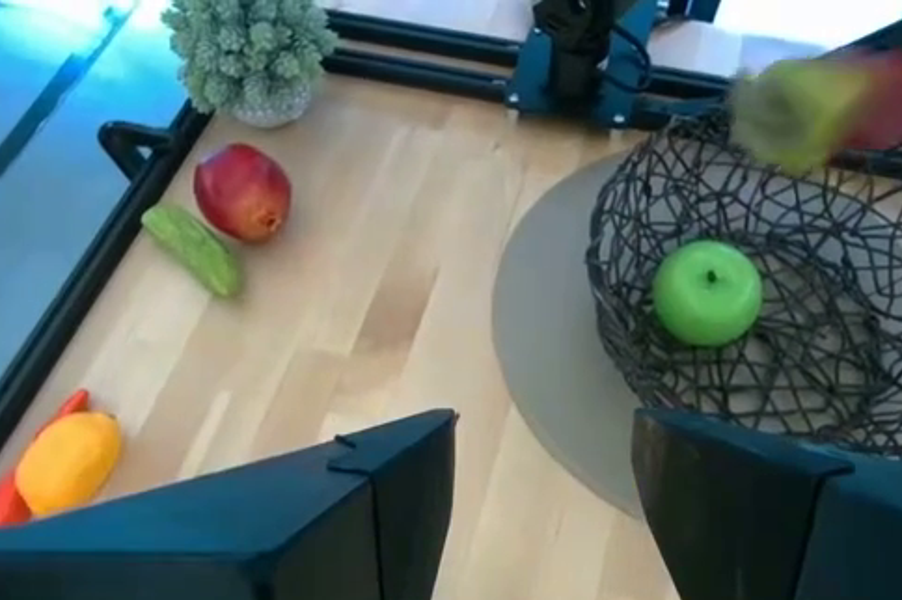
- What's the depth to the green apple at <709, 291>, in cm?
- ~43.8 centimetres
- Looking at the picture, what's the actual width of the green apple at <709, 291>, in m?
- ~0.076 metres
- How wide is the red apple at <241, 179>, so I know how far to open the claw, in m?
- ~0.083 metres
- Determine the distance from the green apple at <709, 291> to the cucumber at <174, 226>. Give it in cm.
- ~44.7 centimetres
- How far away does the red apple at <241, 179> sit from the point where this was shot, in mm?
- ~503 millimetres
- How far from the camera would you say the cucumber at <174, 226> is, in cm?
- ~52.3 centimetres
